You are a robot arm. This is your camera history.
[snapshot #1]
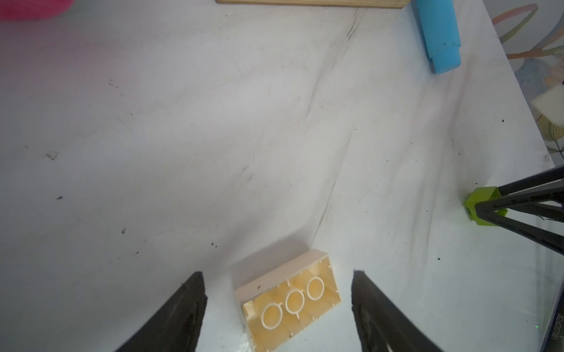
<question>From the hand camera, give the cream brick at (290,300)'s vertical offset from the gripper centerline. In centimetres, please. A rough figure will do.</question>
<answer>3 cm down</answer>
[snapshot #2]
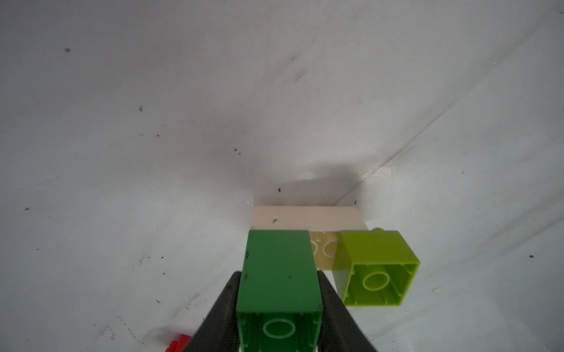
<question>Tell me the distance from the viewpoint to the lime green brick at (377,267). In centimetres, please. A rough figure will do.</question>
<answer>9 cm</answer>
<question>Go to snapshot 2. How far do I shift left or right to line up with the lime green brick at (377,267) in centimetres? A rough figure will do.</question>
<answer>5 cm right</answer>
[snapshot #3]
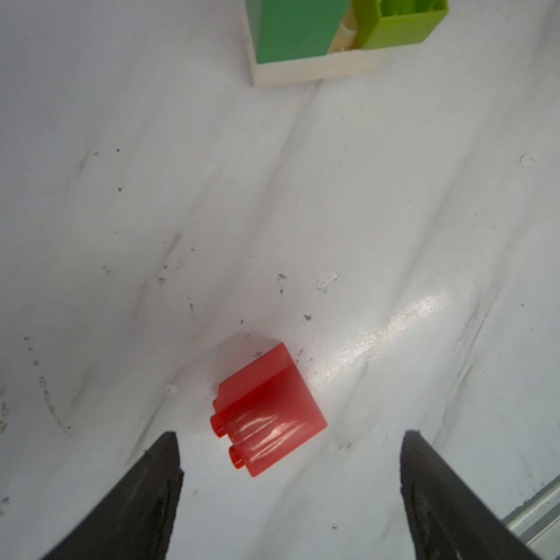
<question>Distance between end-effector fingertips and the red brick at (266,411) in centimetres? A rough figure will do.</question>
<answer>4 cm</answer>
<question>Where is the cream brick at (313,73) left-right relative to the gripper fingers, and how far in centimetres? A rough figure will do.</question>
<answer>1 cm right</answer>
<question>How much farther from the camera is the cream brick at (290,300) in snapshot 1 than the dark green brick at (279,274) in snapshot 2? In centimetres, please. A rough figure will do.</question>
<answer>4 cm</answer>
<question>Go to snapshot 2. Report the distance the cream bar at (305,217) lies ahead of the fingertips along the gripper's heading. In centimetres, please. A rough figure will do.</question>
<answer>3 cm</answer>
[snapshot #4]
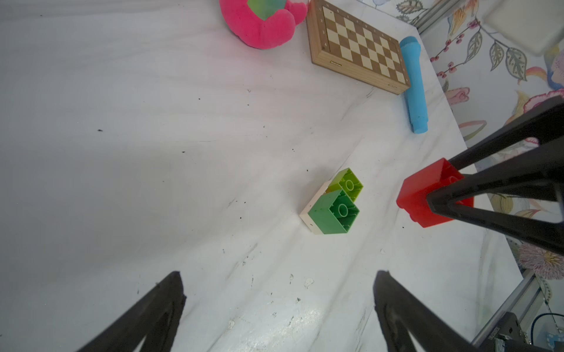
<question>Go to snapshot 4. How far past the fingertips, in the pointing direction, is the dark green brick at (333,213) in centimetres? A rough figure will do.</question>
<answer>10 cm</answer>
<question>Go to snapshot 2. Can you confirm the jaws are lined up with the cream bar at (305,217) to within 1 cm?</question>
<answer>no</answer>
